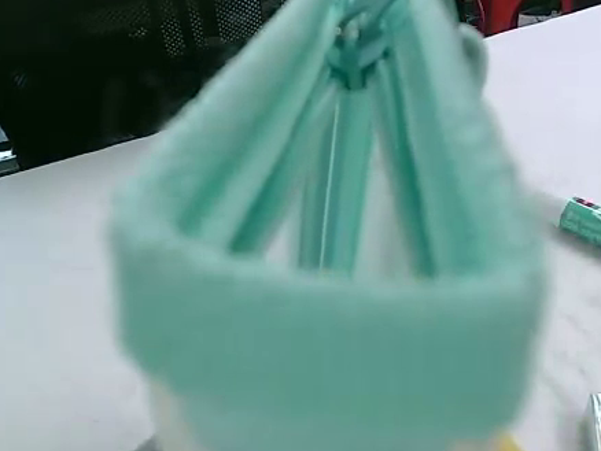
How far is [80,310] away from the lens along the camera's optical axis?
349mm

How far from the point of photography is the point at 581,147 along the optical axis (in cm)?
39.5

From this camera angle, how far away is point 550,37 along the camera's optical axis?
0.505 meters

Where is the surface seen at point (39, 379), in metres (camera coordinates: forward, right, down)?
(0.316, -0.134, 0.079)

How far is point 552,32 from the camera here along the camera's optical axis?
1.673 feet

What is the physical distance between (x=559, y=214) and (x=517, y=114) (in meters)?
0.108

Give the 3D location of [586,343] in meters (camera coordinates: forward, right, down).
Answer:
(0.284, 0.133, 0.055)

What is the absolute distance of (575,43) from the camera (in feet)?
1.614

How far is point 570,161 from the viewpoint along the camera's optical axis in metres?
0.386

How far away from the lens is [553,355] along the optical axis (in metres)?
0.281

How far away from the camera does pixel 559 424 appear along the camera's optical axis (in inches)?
10.02

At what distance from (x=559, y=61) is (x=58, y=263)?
386 mm

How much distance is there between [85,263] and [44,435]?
0.117m

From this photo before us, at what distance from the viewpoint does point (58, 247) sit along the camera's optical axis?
15.53 inches

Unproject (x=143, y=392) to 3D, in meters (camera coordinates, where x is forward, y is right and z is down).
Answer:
(0.299, -0.076, 0.081)
